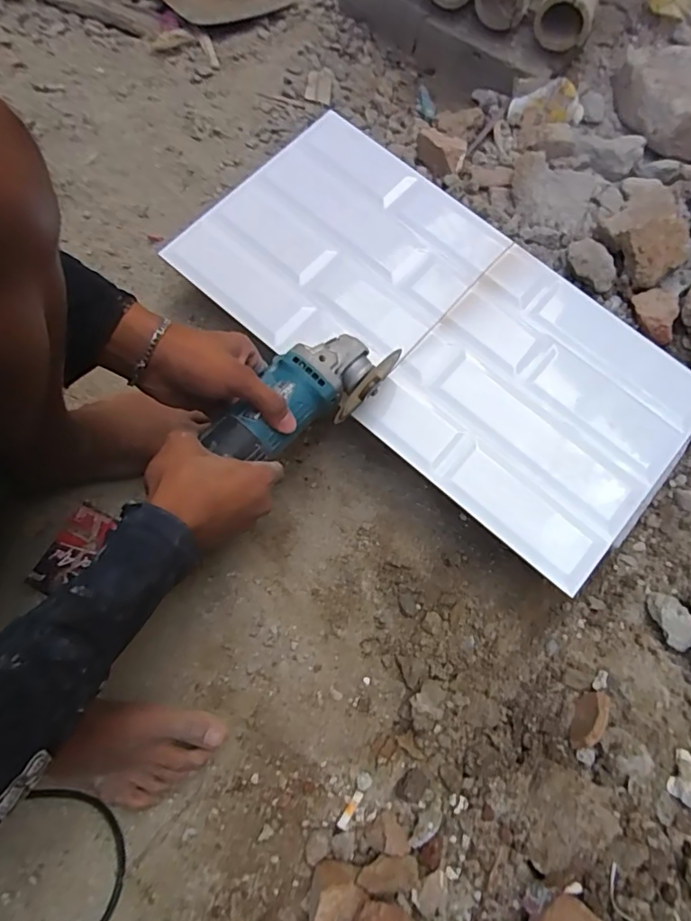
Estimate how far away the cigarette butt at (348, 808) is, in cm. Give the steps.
Opposite edges: (358, 790), (339, 831)
True size ≈ 4.6 cm
Apparent size = √((358 − 339)² + (831 − 790)²) = 45 px
Focal length ≈ 520 px
Depth = focal length × true size ÷ apparent size = 520 × 4.6 ÷ 45 = 53.2 cm
